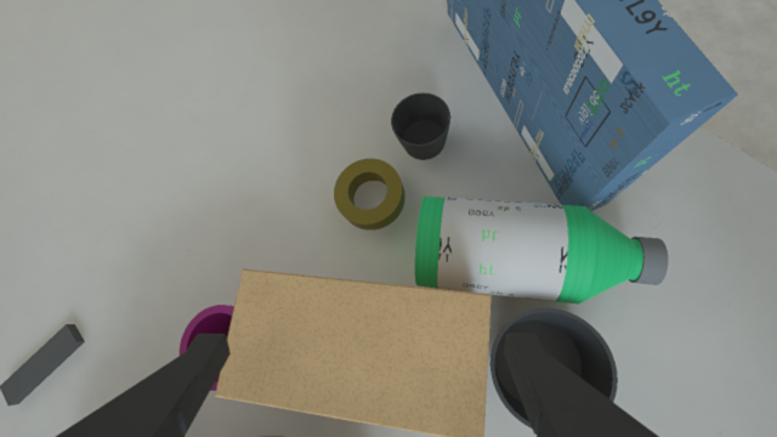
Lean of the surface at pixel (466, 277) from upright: 37°
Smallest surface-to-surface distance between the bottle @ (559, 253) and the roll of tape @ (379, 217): 22 mm
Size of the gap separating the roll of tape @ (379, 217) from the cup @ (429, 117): 18 mm
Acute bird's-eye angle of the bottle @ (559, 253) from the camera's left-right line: 7°
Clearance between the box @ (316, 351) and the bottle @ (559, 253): 10 mm
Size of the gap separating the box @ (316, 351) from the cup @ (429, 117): 115 mm
